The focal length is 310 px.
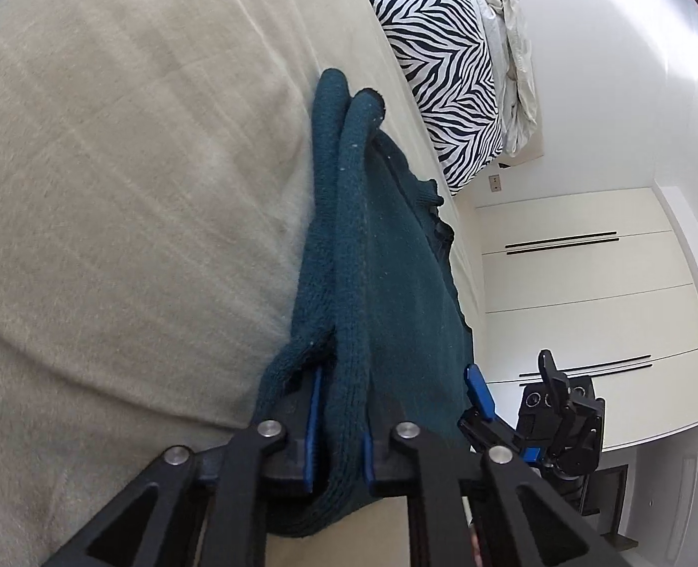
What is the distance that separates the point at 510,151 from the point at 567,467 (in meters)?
1.03

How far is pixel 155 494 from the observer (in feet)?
0.16

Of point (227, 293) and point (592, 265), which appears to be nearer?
point (227, 293)

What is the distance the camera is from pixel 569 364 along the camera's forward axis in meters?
1.59

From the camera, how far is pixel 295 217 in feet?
0.41

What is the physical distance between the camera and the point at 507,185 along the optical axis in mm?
2276

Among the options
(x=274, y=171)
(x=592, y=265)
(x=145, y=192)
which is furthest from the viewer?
(x=592, y=265)

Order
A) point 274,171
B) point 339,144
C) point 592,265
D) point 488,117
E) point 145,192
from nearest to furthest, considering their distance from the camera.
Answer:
point 145,192
point 274,171
point 339,144
point 488,117
point 592,265

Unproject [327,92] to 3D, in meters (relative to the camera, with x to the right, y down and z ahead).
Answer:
(-0.011, -0.111, 0.153)

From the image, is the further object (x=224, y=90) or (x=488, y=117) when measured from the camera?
(x=488, y=117)

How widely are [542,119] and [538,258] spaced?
41.98 inches

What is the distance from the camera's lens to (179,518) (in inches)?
1.75

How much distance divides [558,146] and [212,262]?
259.8cm

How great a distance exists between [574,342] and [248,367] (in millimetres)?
2234

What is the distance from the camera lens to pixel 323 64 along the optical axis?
0.551 ft

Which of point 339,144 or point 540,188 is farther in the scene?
point 540,188

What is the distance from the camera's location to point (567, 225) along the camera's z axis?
2.03 meters

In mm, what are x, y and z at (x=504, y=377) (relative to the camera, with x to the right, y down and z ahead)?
(1062, 626, 1813)

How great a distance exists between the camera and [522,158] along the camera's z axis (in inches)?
74.35

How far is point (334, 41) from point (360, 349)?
23.9cm

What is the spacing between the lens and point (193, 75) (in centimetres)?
7.2

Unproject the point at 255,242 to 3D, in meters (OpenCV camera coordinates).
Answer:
(-0.032, -0.014, 0.101)

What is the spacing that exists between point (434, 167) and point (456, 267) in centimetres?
20.6
